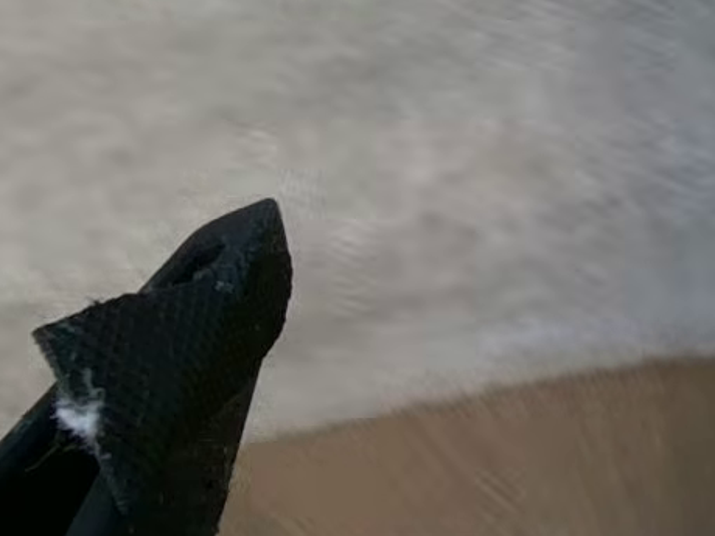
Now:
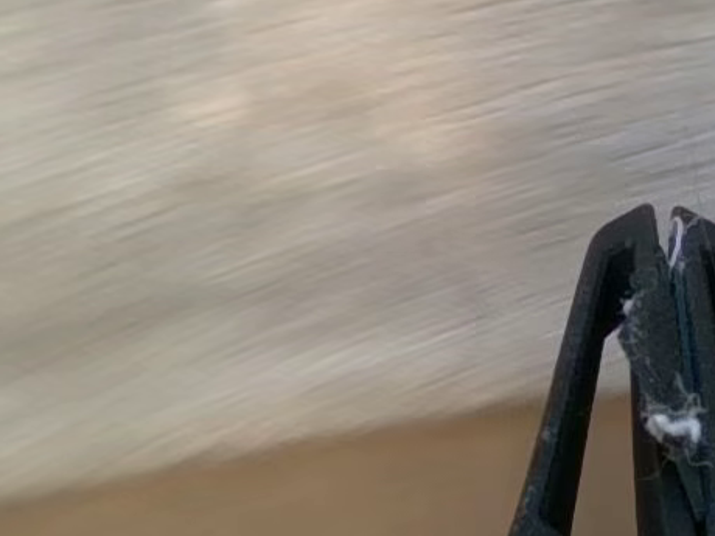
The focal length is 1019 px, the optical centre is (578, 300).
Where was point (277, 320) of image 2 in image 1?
[513, 326]
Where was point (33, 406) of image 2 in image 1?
[334, 390]
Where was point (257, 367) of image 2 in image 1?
[497, 358]
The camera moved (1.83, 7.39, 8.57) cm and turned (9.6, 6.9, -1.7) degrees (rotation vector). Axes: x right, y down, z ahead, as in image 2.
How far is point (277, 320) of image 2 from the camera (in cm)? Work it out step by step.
In image 1: (513, 326)
Lens distortion: small
Without the rotation = (513, 326) rotated by (-9.6, -6.9, 1.7) degrees = (382, 497)
Disparity in y = 497 - 320 = 177 px
Pixels from centre = 497 - 300 = 197 px
Depth = (focal length × move down - pixels from centre × move ahead) / disparity = (1019 × 7.39 - 197 × 8.57) / 177 = (7530.41 - 1688.29) / 177 = 5842.12 / 177 = 33.0 cm
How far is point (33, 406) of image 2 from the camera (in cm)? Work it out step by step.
In image 1: (334, 390)
Lens distortion: small
Without the rotation = (334, 390) rotated by (-9.6, -6.9, 1.7) degrees = (185, 564)
Disparity in y = 564 - 406 = 158 px
Pixels from centre = 564 - 300 = 264 px
Depth = (focal length × move down - pixels from centre × move ahead) / disparity = (1019 × 7.39 - 264 × 8.57) / 158 = (7530.41 - 2262.48) / 158 = 5267.93 / 158 = 33.3 cm
